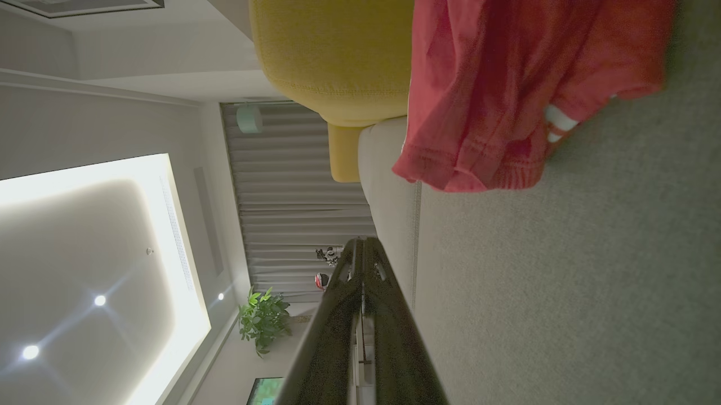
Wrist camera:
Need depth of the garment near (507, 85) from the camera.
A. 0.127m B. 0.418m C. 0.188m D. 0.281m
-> A
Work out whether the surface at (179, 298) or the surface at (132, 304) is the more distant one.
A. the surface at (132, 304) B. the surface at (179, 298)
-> B
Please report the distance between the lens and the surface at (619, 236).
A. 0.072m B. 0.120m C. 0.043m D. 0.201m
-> B
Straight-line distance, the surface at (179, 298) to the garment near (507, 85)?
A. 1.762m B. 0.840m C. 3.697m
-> C
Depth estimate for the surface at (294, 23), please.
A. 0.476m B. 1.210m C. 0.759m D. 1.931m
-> A
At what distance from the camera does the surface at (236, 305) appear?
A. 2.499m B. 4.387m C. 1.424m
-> B
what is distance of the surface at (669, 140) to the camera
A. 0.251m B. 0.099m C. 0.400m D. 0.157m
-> B
